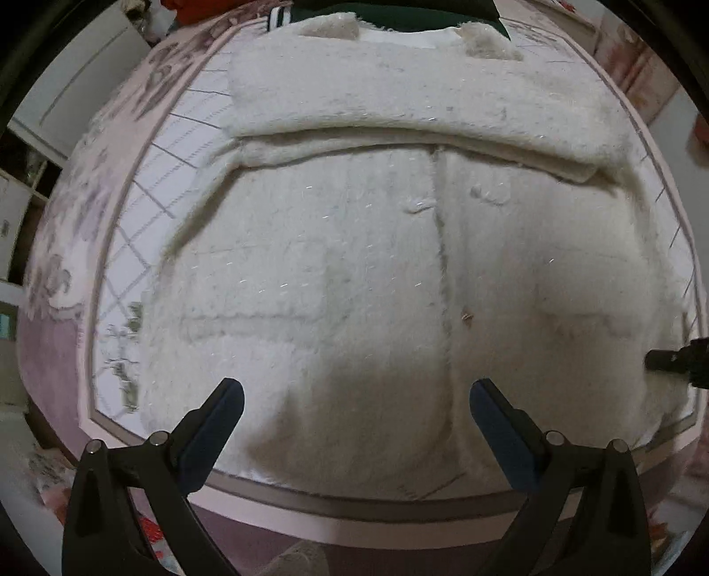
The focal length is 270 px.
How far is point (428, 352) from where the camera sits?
16.4 cm

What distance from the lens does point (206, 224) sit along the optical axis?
0.204 m

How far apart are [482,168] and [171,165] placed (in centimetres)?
32.9

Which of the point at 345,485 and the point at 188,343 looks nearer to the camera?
the point at 345,485

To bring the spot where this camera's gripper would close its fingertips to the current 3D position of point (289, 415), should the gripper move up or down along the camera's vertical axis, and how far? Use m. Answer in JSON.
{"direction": "down", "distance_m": 0.040}

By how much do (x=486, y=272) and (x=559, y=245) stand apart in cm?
7.4

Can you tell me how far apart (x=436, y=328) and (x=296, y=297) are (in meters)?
0.094

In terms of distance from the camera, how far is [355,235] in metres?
0.187

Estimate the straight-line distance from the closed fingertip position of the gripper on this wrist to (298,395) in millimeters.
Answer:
60

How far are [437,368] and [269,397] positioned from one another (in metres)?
0.112

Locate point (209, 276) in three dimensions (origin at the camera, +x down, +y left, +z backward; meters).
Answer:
(-0.019, 0.118, -0.193)

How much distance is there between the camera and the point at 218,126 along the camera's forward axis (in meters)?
0.239

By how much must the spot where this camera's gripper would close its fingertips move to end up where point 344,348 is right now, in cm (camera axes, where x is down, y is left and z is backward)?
(-0.5, 0.9, -4.0)

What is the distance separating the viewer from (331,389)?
165 millimetres

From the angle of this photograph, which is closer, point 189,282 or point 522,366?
point 522,366

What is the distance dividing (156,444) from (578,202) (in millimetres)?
316

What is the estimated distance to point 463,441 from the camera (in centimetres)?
14.4

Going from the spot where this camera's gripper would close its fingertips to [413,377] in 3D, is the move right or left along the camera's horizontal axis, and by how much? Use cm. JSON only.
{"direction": "right", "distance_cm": 3.4}

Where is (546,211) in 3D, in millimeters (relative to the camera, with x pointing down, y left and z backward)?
(-73, -154, -176)

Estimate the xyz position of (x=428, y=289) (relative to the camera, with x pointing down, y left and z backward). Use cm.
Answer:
(-0.7, -4.5, -17.3)

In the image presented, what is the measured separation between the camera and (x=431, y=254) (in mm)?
178

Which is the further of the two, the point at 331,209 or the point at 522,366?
the point at 331,209

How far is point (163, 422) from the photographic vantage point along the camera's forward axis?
17.2cm

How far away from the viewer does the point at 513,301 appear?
16.2 cm

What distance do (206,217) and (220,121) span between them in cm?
14.8
